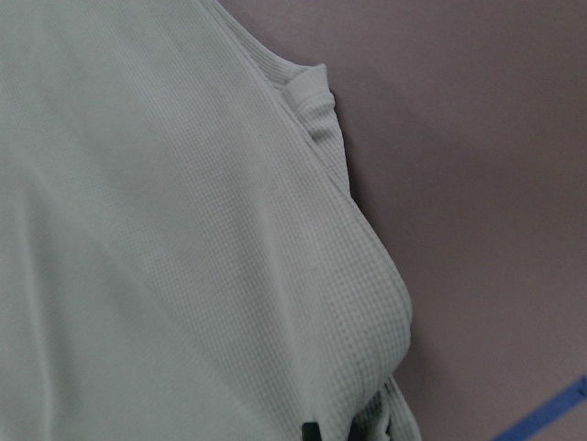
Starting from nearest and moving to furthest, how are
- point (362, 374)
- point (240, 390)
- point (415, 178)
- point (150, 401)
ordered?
point (362, 374), point (240, 390), point (415, 178), point (150, 401)

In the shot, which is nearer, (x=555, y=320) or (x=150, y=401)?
(x=555, y=320)

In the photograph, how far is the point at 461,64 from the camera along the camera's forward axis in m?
0.219

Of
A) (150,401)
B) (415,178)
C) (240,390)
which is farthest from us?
(150,401)

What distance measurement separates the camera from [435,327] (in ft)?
0.734

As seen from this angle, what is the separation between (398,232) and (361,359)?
0.312ft

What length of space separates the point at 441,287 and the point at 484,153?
7.2 centimetres

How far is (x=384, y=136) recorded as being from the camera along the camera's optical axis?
0.745 feet

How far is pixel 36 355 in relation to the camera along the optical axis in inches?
10.68

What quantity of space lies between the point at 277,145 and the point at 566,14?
0.158m

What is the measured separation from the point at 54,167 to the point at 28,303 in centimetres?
8.9

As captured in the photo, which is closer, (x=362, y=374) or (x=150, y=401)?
(x=362, y=374)

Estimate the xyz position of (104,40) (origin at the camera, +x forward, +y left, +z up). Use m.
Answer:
(0.254, 0.114, 0.107)

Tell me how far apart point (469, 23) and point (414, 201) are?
96 millimetres

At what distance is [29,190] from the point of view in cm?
26.9

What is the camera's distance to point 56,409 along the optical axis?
26.9 centimetres

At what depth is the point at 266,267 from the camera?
0.196 m

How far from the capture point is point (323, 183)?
18.4 centimetres

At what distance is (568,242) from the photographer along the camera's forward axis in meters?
0.210

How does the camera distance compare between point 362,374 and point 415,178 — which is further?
point 415,178

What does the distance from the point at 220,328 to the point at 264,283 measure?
39mm

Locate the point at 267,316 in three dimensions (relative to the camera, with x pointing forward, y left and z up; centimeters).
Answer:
(19.4, 1.3, -4.5)

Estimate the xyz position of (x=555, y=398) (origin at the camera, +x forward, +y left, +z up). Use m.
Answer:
(0.212, -0.131, -0.090)
